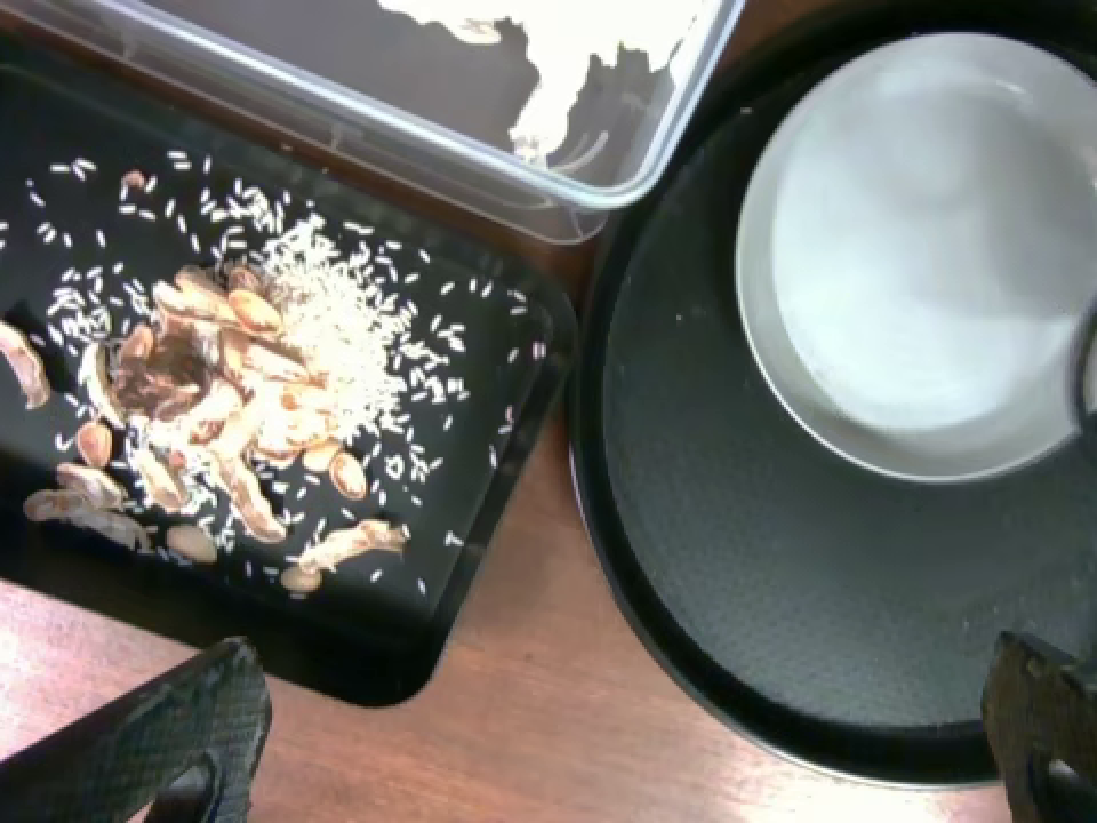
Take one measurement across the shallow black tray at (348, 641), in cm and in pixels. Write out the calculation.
True span ≈ 19.5 cm
Edge pixels: (59, 596), (252, 144)
Apparent span = sqrt((252 - 59)^2 + (596 - 144)^2) = 491 px
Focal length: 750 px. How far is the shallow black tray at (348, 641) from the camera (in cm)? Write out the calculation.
Depth = focal length * true span / apparent span = 750 * 19.5 / 491 = 29.8 cm
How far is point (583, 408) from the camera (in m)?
0.318
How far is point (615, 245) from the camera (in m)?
0.312
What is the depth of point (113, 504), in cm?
30.7
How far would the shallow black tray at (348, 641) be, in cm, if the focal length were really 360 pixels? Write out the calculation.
Depth = focal length * true span / apparent span = 360 * 19.5 / 491 = 14.3 cm
